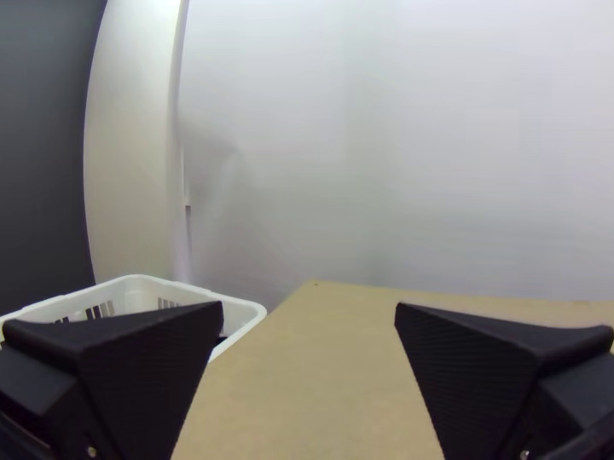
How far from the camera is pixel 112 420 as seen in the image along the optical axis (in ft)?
0.139

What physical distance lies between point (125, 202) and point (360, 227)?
2.467ft

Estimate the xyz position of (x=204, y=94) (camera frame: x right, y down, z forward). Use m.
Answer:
(-0.271, -0.360, 0.685)

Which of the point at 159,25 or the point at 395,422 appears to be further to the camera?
the point at 159,25

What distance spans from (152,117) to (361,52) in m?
0.615

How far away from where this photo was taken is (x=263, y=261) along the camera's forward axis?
28.12 inches

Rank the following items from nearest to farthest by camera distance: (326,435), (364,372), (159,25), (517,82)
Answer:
(326,435) < (364,372) < (517,82) < (159,25)

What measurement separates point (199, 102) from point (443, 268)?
724mm

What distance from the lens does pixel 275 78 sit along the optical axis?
0.620 m

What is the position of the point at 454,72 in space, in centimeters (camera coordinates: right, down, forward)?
(30.7, -32.9, 49.2)

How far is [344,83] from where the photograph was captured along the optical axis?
1.885 feet

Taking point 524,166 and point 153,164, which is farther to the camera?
point 153,164

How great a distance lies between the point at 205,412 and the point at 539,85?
79.5cm

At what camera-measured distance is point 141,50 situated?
0.729m

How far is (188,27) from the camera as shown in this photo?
0.670 metres

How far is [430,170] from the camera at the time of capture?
559mm

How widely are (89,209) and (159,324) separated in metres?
1.191

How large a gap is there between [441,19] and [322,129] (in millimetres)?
382

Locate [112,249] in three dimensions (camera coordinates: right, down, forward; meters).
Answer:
(-0.710, 0.067, 0.907)

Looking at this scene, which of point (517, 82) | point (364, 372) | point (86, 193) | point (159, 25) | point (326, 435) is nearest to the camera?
point (326, 435)

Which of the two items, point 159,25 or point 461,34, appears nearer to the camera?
point 461,34

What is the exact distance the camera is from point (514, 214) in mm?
506

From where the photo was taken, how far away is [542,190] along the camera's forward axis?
0.473 m
